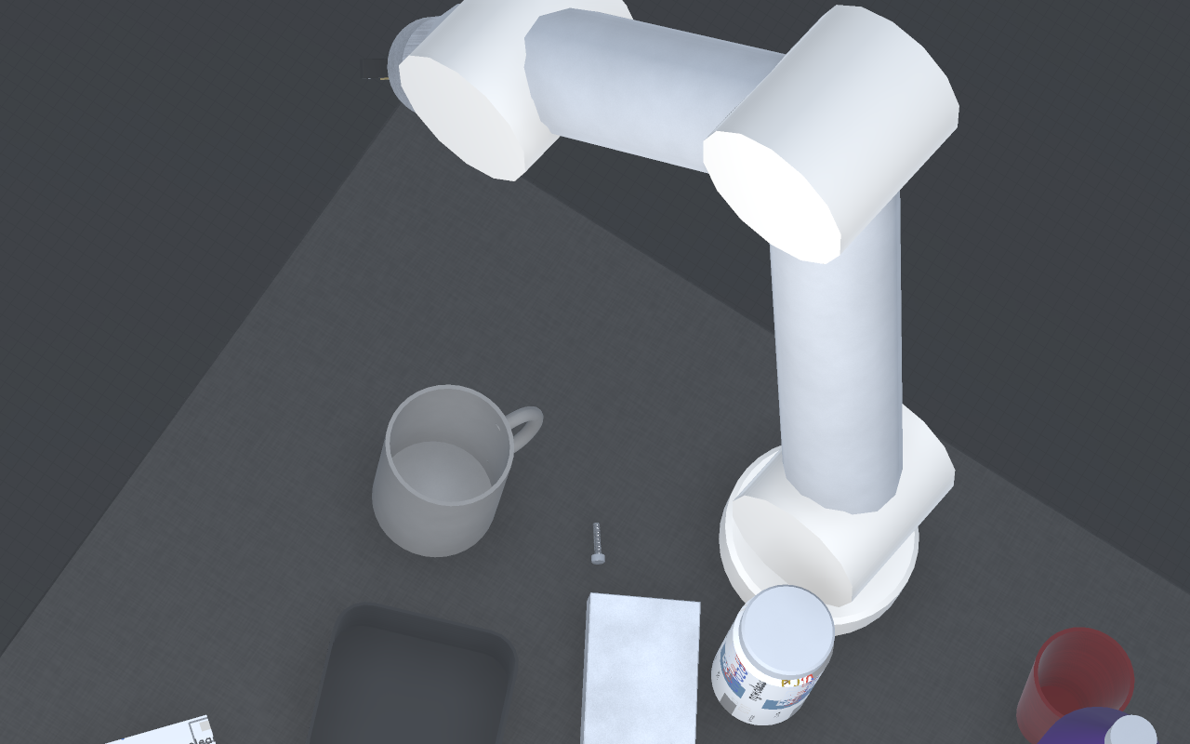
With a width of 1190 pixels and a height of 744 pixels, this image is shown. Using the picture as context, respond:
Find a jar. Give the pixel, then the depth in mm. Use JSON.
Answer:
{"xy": [773, 655], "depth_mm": 2797}

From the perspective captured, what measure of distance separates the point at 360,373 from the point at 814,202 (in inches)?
24.26

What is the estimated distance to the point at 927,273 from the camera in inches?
155.13

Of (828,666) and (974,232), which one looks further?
(974,232)

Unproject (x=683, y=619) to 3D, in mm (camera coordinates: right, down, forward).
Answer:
(62, 173, 2899)

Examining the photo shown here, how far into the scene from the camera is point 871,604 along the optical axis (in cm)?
290.8

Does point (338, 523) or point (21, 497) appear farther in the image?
point (21, 497)

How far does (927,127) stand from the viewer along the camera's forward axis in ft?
8.072

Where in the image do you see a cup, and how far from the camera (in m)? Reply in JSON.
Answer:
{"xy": [1074, 679], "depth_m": 2.920}

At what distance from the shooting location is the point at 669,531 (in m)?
2.945

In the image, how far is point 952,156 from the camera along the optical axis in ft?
13.088

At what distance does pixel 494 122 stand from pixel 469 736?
1.610ft

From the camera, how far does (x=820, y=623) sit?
281.0cm

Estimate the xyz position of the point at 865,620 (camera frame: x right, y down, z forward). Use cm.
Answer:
(19.0, 17.5, 291.7)

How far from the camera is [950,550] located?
2969 mm

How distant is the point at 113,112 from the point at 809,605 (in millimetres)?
1292

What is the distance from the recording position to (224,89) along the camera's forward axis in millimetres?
3911

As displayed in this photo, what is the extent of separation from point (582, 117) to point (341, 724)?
52.2 cm

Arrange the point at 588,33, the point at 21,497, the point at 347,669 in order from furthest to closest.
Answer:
the point at 21,497 → the point at 347,669 → the point at 588,33
